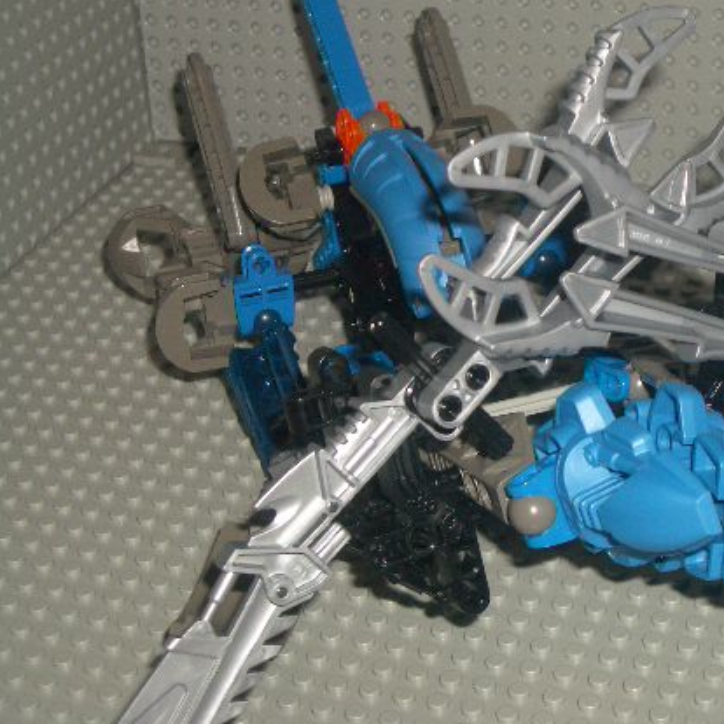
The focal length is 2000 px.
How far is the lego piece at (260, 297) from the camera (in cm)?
55.0
